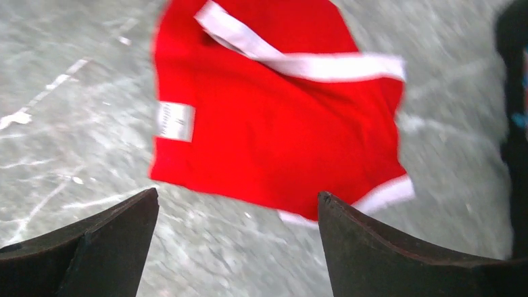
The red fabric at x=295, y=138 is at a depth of 266 mm.
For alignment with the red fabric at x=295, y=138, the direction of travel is right.
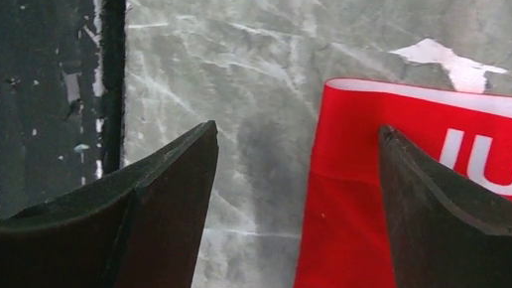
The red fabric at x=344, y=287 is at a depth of 172 mm.
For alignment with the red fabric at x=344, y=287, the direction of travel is right.
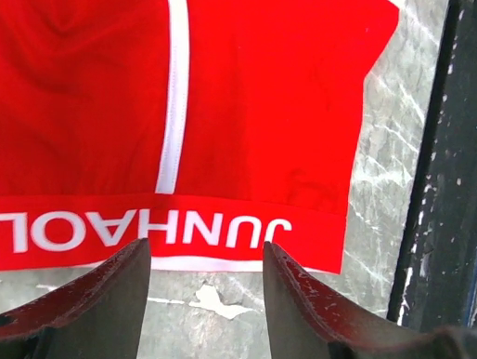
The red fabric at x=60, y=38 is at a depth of 182 mm.
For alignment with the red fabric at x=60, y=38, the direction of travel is left.
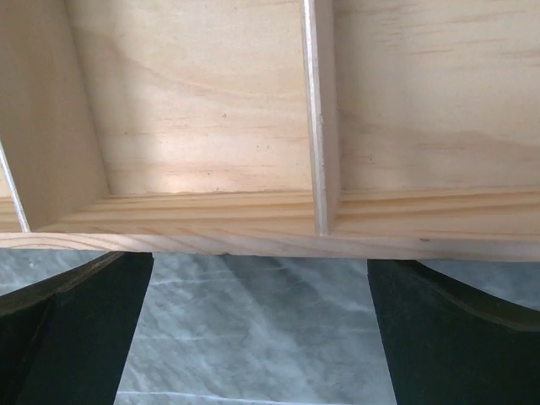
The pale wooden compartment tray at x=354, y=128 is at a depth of 134 mm.
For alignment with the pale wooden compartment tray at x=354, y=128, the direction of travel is right.
